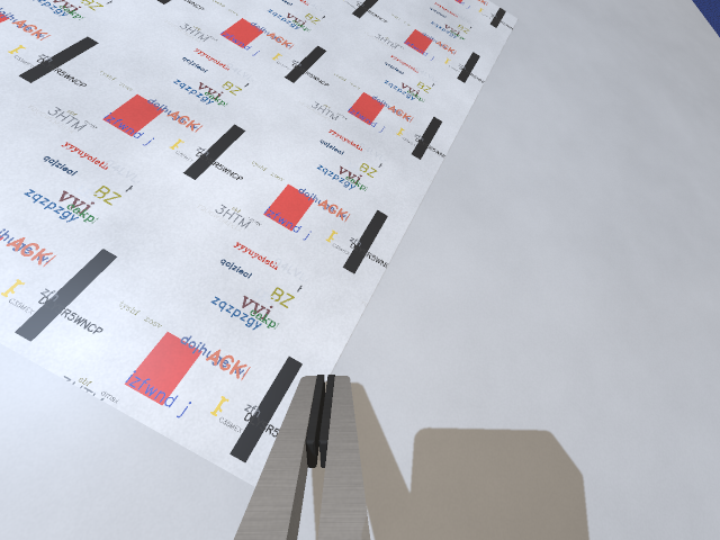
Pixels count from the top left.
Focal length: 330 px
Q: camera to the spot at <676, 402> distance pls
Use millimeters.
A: Around 137mm.
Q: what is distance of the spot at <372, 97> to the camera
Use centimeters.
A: I'd say 16.0cm.
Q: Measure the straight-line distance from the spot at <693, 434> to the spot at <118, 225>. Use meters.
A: Roughly 0.228m.
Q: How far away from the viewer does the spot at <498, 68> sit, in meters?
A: I'd estimate 0.196m.
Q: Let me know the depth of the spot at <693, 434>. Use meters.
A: About 0.133m.
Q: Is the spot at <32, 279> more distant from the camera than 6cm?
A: Yes
